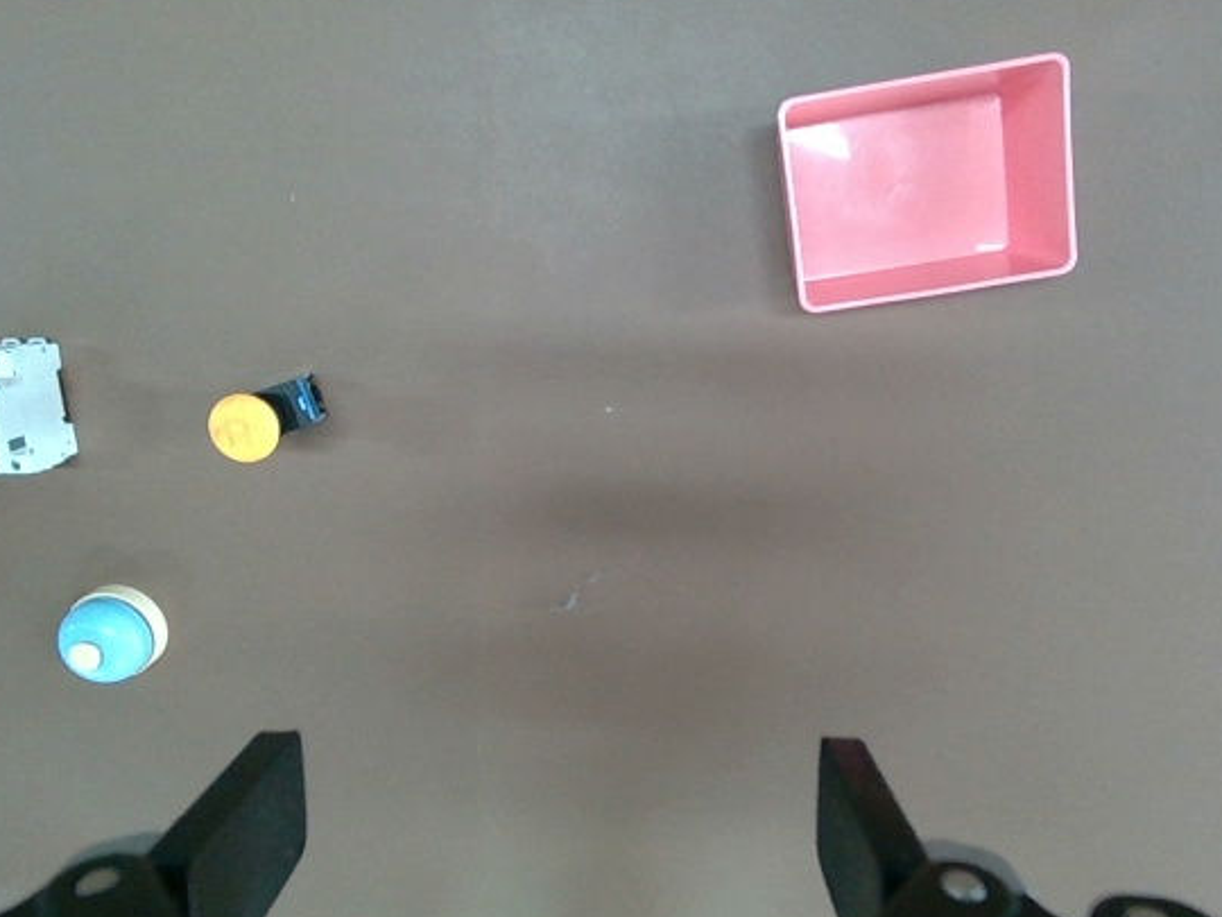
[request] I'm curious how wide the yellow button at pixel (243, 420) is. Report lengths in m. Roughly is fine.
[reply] 0.04
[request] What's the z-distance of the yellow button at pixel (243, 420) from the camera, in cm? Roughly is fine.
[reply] 48
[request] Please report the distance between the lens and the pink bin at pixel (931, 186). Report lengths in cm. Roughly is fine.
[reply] 51
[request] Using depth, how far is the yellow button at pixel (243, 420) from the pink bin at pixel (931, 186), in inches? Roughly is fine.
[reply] 16
